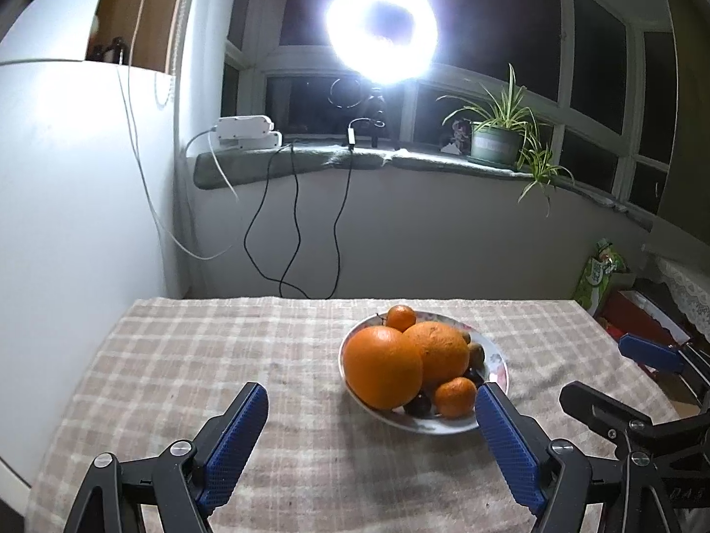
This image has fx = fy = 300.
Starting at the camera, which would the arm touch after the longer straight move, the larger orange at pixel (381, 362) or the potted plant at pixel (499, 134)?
the potted plant

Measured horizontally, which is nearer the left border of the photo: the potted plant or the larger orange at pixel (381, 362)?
the larger orange

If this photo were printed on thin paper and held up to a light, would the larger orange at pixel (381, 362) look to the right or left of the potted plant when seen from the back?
right

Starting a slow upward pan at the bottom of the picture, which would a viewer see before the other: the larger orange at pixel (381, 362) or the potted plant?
the larger orange

